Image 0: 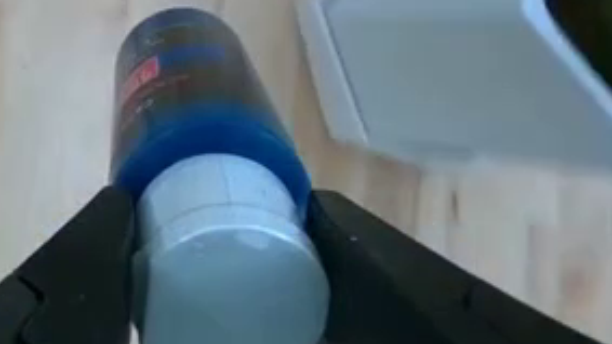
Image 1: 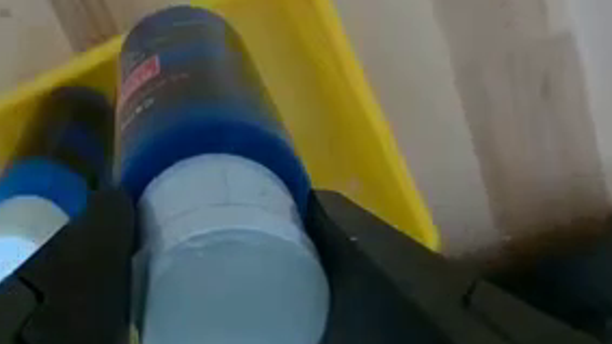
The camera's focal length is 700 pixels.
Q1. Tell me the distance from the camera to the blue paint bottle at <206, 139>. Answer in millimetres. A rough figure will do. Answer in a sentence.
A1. The distance from the camera to the blue paint bottle at <206, 139> comes out to 108 millimetres.

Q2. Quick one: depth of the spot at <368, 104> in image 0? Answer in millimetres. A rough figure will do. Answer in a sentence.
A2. From the lens, the spot at <368, 104> in image 0 is about 319 millimetres away.

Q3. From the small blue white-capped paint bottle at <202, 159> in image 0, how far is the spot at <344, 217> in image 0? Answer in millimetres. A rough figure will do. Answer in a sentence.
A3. Taking depth into account, the small blue white-capped paint bottle at <202, 159> in image 0 and the spot at <344, 217> in image 0 are 23 millimetres apart.

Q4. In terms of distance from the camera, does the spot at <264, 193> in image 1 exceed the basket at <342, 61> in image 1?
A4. nope

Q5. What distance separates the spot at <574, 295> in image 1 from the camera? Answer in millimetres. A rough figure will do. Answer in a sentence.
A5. From the lens, the spot at <574, 295> in image 1 is about 306 millimetres away.

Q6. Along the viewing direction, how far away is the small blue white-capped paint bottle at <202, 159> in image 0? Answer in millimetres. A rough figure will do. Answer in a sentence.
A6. The z-distance from the camera to the small blue white-capped paint bottle at <202, 159> in image 0 is 103 millimetres.

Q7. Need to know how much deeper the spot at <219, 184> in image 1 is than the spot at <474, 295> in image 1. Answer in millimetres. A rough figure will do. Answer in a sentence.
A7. The depth offset of the spot at <219, 184> in image 1 relative to the spot at <474, 295> in image 1 is 22 millimetres.

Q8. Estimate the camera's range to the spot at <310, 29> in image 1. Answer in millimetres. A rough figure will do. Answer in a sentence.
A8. The spot at <310, 29> in image 1 lies at roughly 236 millimetres from the camera.

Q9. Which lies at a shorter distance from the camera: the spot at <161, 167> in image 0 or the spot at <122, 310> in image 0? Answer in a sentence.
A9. Between the spot at <161, 167> in image 0 and the spot at <122, 310> in image 0, the one closer to the camera is the spot at <122, 310> in image 0.

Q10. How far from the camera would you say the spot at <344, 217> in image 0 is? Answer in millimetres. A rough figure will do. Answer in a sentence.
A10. The spot at <344, 217> in image 0 has a depth from the camera of 96 millimetres.

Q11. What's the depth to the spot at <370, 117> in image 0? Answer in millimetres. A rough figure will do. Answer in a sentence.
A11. The image puts the spot at <370, 117> in image 0 at a depth of 324 millimetres.

